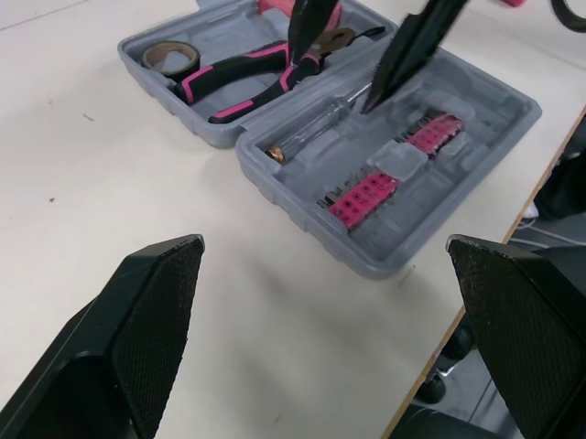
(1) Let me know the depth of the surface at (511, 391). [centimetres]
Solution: Its depth is about 7.4 centimetres.
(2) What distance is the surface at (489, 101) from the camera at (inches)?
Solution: Somewhere near 10.7 inches.
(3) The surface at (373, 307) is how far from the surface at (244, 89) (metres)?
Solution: About 0.175 metres.
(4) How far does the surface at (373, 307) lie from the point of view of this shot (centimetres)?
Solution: I'd say 18.4 centimetres.
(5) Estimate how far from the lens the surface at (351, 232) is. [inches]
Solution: Depth: 7.8 inches.
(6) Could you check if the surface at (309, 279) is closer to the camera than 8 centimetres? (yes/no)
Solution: No.
